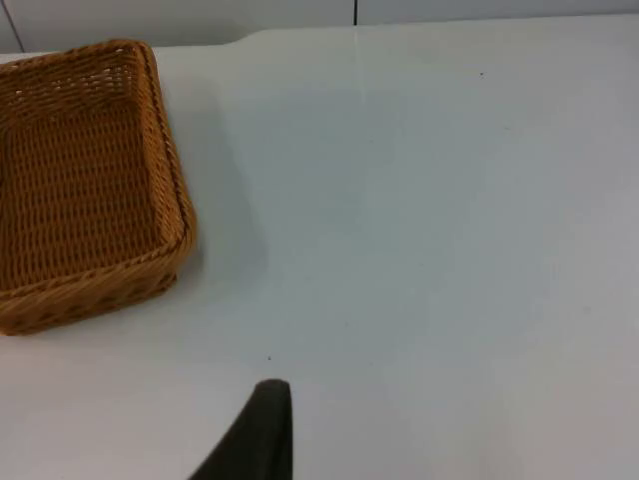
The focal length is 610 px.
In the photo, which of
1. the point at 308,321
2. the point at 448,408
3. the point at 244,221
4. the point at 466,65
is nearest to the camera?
the point at 448,408

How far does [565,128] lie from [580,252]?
16.2cm

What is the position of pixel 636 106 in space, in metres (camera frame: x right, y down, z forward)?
(0.319, -0.152, 0.617)

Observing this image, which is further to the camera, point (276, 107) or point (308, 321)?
point (276, 107)

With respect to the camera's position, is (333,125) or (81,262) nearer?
(81,262)

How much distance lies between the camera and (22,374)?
1.405ft

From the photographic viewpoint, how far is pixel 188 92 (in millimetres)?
647

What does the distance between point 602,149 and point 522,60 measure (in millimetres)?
159

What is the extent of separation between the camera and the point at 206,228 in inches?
20.36

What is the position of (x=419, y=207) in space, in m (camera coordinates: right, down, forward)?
(0.088, -0.044, 0.529)

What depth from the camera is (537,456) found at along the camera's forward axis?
38.6 cm

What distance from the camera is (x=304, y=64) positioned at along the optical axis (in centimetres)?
67.8

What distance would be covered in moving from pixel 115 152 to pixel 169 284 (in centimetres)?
17.1

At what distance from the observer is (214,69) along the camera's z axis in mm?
675

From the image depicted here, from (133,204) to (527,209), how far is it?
1.108ft

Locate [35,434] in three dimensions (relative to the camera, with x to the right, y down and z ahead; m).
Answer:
(-0.184, 0.115, 0.400)

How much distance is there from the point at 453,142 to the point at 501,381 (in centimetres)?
25.6

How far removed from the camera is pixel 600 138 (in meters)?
0.585

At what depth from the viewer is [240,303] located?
0.465 meters

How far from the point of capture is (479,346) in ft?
1.436

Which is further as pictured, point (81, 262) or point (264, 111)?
point (264, 111)

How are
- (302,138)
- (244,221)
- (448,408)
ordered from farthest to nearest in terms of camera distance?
(302,138), (244,221), (448,408)

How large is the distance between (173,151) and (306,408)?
23.2 cm
